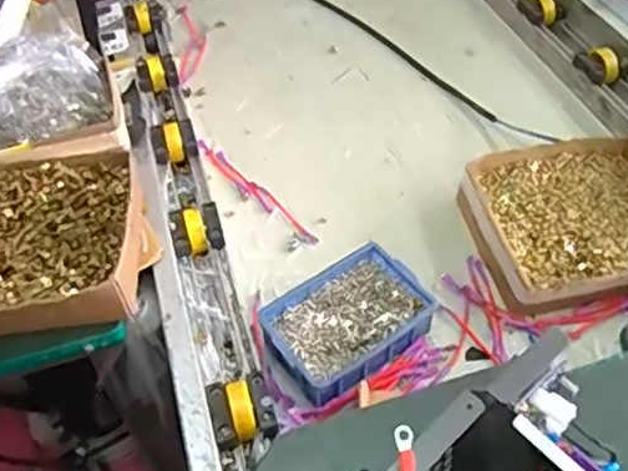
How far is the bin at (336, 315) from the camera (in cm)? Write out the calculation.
Edges: (281, 366), (413, 275)
True size ~ 15.3 cm
Apparent size = sqrt((413 - 281)**2 + (366 - 275)**2) = 160 px
Focal length ~ 710 px
Distance = focal length * true size / apparent size = 710 * 15.3 / 160 = 67.9 cm
